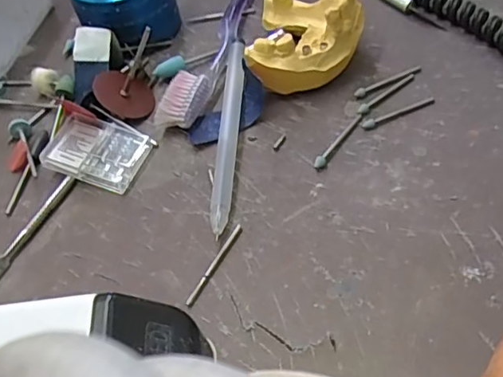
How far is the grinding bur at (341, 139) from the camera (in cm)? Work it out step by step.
Opposite edges: (359, 113), (315, 170)
Real size ≈ 3.5 cm
Apparent size = √((359 − 315)² + (170 − 113)²) = 72 px
Focal length ≈ 550 px
Depth = focal length × real size / apparent size = 550 × 3.5 / 72 = 26.7 cm
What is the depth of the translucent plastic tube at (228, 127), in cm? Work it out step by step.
Opposite edges: (238, 41), (217, 239)
Real size ≈ 10.0 cm
Apparent size = √((238 − 217)² + (239 − 41)²) = 199 px
Depth = focal length × real size / apparent size = 550 × 10.0 / 199 = 27.6 cm
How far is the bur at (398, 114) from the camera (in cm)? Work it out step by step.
Opposite edges: (361, 127), (434, 102)
Real size ≈ 4.0 cm
Apparent size = √((434 − 361)² + (127 − 102)²) = 77 px
Depth = focal length × real size / apparent size = 550 × 4.0 / 77 = 28.6 cm
